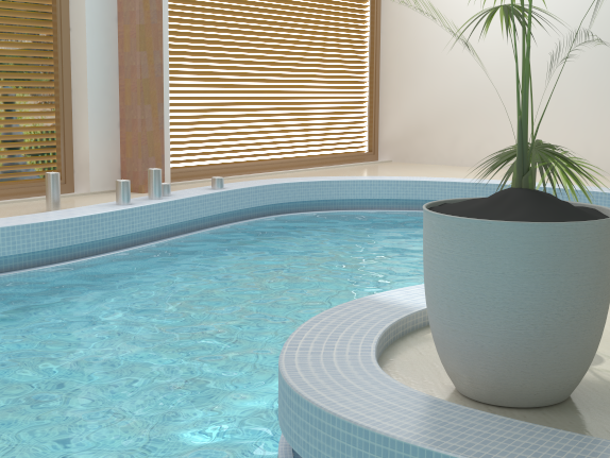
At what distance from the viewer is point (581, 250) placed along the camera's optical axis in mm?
2904

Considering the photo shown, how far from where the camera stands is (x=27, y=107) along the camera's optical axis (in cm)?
894

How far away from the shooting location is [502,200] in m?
3.13

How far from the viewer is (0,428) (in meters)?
3.65

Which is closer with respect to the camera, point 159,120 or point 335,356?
point 335,356

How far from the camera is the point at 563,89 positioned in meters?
11.6

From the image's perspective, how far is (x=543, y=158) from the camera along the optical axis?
3683mm

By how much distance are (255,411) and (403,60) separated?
969cm

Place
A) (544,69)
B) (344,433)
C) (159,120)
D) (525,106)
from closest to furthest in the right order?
(344,433) < (525,106) < (159,120) < (544,69)

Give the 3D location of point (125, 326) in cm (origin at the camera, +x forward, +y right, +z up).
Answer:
(517, -97, -53)

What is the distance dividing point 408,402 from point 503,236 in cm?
59

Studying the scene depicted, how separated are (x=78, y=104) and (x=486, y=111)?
5.58m

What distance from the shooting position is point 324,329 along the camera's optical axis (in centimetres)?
379

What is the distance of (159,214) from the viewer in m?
7.83

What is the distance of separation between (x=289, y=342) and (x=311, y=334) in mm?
150

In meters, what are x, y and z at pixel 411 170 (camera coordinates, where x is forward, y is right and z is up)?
(11.85, 1.35, 0.74)

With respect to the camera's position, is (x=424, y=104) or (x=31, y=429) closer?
(x=31, y=429)

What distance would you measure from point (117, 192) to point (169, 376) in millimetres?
3548

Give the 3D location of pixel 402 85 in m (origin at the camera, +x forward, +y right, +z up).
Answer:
(12.95, 1.35, 1.98)

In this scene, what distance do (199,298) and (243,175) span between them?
4.94 meters

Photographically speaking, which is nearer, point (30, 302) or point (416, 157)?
point (30, 302)

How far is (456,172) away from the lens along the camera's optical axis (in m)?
11.6

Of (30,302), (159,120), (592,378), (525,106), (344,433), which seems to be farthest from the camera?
(159,120)
